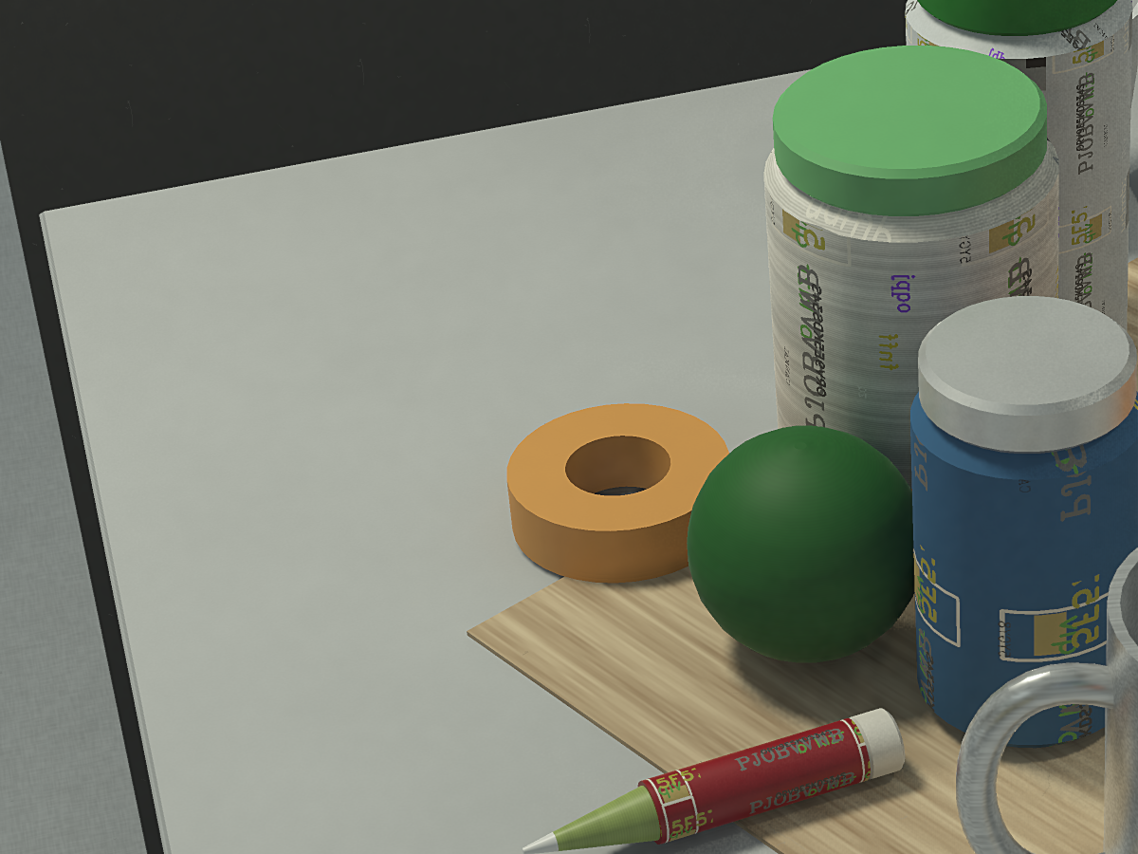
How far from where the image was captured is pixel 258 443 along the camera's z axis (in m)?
1.025

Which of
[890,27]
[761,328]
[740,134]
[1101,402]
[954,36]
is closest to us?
[1101,402]

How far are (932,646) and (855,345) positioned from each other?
9.1 centimetres

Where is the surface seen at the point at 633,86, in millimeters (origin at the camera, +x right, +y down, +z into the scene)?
(28, -146, 1368)

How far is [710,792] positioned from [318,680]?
13.8cm

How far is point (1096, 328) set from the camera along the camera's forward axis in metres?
0.829

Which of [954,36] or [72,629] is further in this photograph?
[72,629]

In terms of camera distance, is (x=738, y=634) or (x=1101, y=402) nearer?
(x=1101, y=402)

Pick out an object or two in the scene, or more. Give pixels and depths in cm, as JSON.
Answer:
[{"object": "ball", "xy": [803, 544], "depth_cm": 86.2}]

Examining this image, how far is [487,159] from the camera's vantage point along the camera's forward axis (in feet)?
3.837

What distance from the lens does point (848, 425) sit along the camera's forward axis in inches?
35.93

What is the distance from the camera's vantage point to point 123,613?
954mm

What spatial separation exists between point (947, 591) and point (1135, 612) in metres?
0.083

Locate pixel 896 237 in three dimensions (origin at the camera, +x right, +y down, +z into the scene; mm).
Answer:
(90, -52, 873)

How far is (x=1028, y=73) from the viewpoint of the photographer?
0.936m

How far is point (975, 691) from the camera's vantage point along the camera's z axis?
85.4 centimetres

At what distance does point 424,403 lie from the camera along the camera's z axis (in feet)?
3.401

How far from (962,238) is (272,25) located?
51.1 cm
